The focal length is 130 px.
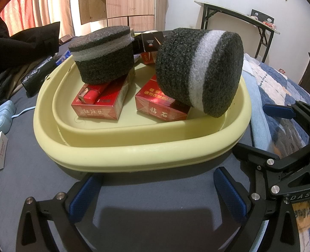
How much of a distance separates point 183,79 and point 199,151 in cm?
4.6

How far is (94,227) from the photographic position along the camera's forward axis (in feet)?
0.265

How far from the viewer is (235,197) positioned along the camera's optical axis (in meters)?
0.067

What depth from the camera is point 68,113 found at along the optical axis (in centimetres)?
14.2

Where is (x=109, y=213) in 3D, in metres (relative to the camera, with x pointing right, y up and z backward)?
(-0.041, -0.078, -0.091)

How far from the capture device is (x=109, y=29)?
0.105 metres

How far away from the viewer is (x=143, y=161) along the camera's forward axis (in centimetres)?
7.2

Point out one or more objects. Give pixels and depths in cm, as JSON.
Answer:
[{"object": "yellow basin", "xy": [137, 152], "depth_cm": 7.3}]

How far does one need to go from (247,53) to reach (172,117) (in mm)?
2298

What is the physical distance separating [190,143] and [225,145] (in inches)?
1.01

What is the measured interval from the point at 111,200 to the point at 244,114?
141 mm

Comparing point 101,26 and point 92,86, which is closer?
point 92,86

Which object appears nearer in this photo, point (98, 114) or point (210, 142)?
point (210, 142)

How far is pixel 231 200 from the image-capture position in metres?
0.073

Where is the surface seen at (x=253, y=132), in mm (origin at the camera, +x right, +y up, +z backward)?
(124, -8, -129)

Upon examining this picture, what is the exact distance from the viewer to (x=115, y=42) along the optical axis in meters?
0.098

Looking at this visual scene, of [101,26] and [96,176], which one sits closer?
[96,176]

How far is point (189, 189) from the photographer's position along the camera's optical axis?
10.6cm
